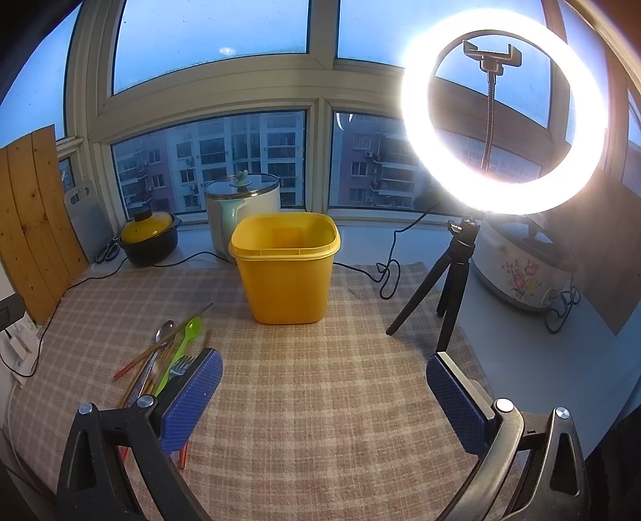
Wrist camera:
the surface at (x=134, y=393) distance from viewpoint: 24.9 cm.
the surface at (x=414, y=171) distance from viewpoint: 64.0 cm.
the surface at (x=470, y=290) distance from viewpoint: 45.6 cm.
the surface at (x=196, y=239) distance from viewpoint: 58.7 cm.
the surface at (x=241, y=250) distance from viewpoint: 28.7 cm.
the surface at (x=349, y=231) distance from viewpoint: 64.8 cm.
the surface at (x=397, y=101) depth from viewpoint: 46.1 cm.
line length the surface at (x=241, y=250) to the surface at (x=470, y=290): 45.0 cm.
